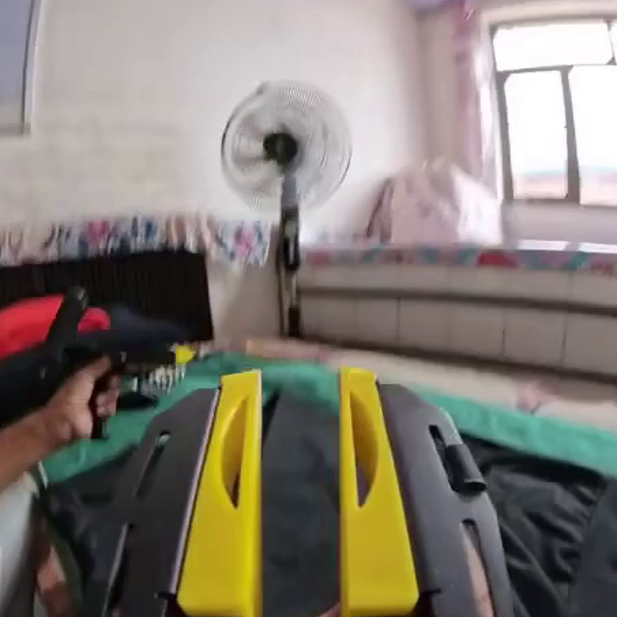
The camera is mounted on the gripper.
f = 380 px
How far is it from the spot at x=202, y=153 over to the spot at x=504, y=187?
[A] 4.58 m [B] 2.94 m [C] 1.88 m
B
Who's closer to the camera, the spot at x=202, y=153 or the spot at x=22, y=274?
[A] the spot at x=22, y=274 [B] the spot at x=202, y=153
A
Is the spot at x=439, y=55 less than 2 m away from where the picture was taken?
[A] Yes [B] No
B
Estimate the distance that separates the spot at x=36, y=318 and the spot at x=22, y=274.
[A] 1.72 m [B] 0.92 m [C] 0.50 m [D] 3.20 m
C
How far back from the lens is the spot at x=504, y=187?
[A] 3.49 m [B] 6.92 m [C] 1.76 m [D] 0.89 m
A
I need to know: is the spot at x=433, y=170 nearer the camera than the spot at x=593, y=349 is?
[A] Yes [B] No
B
